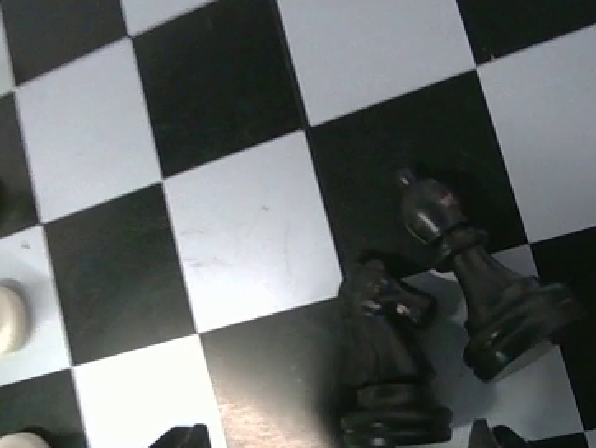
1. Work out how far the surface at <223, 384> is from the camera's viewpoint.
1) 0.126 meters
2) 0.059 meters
1
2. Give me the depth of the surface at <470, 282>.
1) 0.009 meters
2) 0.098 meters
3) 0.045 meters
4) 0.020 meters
2
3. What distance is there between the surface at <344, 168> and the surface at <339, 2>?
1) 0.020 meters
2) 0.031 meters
2
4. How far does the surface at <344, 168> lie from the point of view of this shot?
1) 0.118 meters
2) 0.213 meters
1
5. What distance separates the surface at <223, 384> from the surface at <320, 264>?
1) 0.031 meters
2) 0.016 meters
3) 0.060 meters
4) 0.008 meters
1
